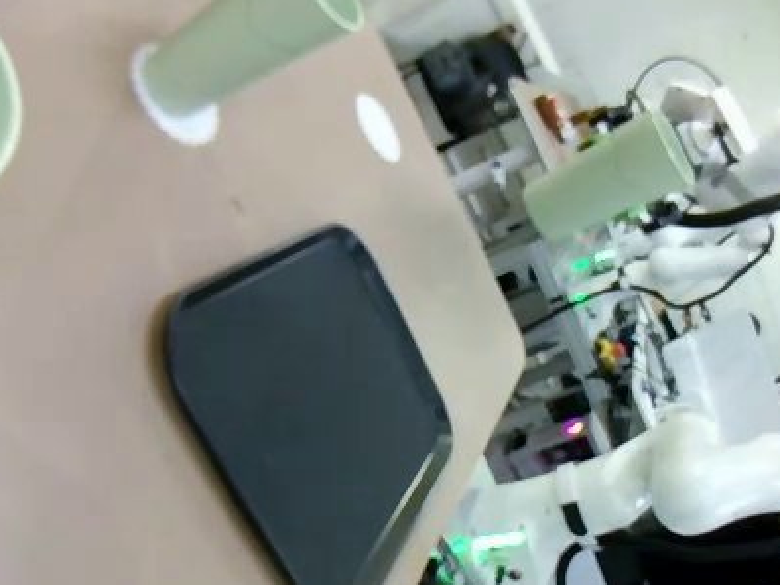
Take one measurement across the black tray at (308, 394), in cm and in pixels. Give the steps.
Physical size ≈ 26.5 cm
Edges: (244, 266), (393, 564)
Size in pixels = √((393 − 244)² + (564 − 266)²) = 333 px
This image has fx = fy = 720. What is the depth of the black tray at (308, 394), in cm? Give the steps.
Depth = focal length × physical size / size in pixels = 720 × 26.5 / 333 = 57.3 cm
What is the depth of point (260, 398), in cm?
50.5
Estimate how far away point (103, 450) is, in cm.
36.3
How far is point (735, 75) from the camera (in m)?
4.405
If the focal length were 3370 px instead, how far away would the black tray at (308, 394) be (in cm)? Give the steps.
Depth = focal length × physical size / size in pixels = 3370 × 26.5 / 333 = 268.2 cm
